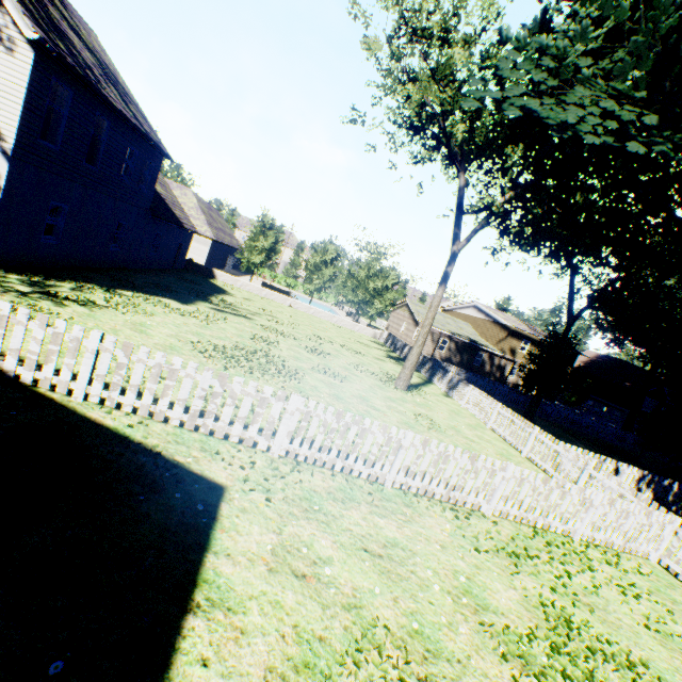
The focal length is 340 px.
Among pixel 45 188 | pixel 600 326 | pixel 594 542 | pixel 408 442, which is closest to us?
pixel 408 442

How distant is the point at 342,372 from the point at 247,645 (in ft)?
40.5

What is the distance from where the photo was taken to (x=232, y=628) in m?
3.35

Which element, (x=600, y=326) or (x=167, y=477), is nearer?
(x=167, y=477)

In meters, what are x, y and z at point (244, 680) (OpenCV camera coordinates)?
(-0.84, 2.96, 2.98)

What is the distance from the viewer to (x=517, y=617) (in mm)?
4949

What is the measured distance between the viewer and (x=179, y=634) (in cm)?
312

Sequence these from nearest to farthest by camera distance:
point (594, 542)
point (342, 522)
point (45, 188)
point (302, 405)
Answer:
point (342, 522), point (302, 405), point (594, 542), point (45, 188)

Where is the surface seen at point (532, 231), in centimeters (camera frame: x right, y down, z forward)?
(832, -475, 1484)

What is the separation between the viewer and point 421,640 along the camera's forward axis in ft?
13.1

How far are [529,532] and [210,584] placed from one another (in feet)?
23.0

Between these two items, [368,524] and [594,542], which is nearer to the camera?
[368,524]

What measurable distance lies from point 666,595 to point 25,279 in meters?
19.1

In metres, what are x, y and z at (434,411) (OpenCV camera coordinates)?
(4.10, 3.11, 14.98)

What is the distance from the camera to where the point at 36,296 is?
32.8 ft

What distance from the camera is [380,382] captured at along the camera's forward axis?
16672mm

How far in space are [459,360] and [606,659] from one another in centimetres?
3804

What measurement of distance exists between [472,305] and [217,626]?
53.3 m

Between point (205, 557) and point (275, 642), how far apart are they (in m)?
1.19

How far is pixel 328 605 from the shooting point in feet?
13.1

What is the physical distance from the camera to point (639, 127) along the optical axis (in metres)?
10.9

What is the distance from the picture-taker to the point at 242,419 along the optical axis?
20.9ft

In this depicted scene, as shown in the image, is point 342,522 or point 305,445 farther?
point 305,445
